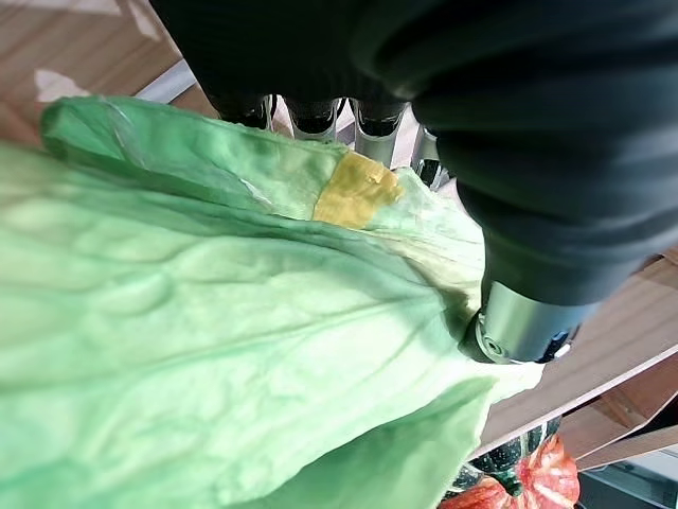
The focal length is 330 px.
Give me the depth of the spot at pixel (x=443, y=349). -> Close to 9.4 centimeters.
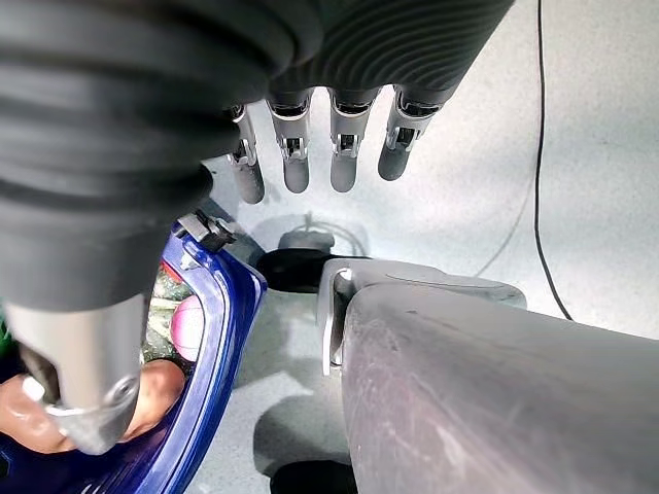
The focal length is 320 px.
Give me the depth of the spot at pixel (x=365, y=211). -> Close to 55.6 centimeters.
